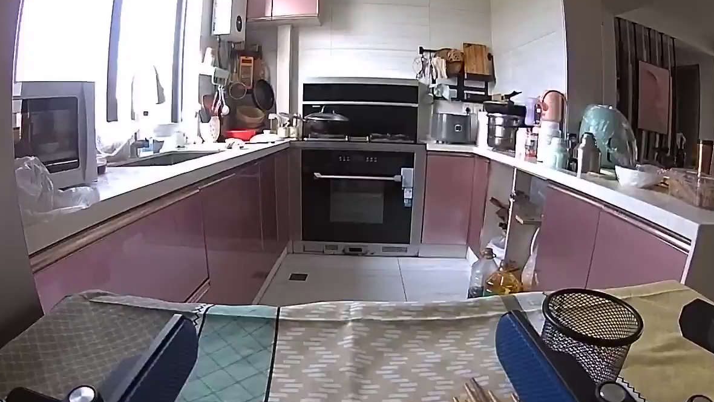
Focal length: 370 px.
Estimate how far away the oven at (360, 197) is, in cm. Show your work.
Physical size ≈ 81.9 cm
Edges: (300, 196), (422, 200)
Apparent size = sqrt((422 - 300)^2 + (200 - 196)^2) = 122 px
Distance = focal length * physical size / apparent size = 370 * 81.9 / 122 = 248.4 cm
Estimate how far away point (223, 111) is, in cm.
237.1
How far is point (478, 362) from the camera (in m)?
0.328
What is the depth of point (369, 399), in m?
0.284
